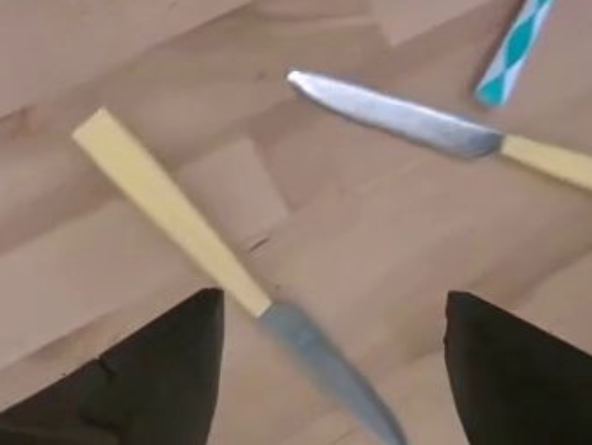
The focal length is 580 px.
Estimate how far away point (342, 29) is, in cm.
26.3
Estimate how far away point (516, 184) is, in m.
0.285
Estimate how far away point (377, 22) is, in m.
0.267
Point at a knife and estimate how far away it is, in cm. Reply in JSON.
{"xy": [441, 130], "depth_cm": 27.4}
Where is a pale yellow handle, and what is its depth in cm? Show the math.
Position in the image: (105, 139)
Edge pixels: (87, 121), (265, 308)
Size in pixels = sqrt((265 - 87)^2 + (308 - 121)^2) = 258 px
Real size: about 10.8 cm
Depth = focal length * real size / size in pixels = 580 * 10.8 / 258 = 24.3 cm
